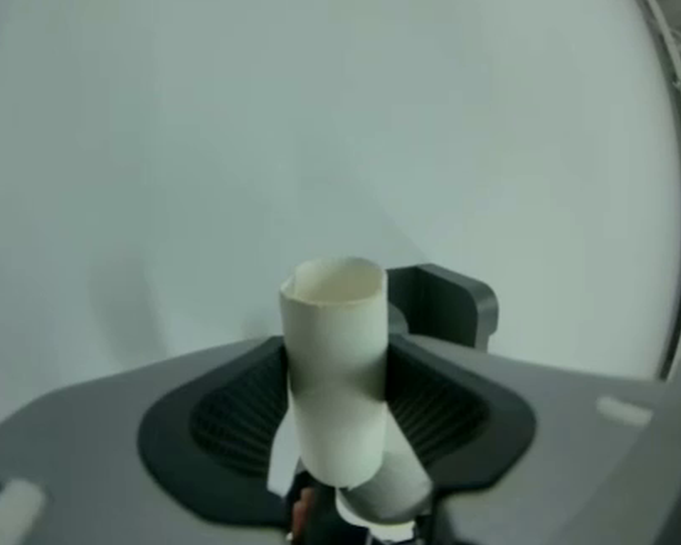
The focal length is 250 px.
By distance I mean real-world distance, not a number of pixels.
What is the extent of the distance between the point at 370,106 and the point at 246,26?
0.144 metres

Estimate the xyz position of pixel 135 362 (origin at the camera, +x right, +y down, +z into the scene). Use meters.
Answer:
(-0.195, 0.098, 0.208)

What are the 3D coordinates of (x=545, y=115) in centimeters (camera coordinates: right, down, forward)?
(25.5, -17.4, 22.0)

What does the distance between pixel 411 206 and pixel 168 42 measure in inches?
11.05

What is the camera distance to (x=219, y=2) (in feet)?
0.458

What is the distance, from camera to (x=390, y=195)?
0.216 meters

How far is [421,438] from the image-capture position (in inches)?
3.89

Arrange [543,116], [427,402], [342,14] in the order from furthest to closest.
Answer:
[543,116] → [342,14] → [427,402]

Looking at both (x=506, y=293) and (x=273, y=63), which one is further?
(x=506, y=293)

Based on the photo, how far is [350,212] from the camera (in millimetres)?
213

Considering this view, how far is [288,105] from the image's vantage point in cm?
18.2

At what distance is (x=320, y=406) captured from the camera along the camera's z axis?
0.113 m

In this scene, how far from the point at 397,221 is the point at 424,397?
160mm

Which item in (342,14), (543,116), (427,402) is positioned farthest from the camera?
(543,116)

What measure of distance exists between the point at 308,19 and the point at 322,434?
316 mm

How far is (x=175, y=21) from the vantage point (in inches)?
5.41

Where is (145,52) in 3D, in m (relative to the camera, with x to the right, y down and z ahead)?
(-0.187, -0.195, 0.142)

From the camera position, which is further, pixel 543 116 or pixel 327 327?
pixel 543 116

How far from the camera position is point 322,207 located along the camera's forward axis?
208 mm

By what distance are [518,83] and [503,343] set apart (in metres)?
0.303

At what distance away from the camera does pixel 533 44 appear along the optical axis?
0.194m

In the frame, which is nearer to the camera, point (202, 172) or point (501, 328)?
point (202, 172)

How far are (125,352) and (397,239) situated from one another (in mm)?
282
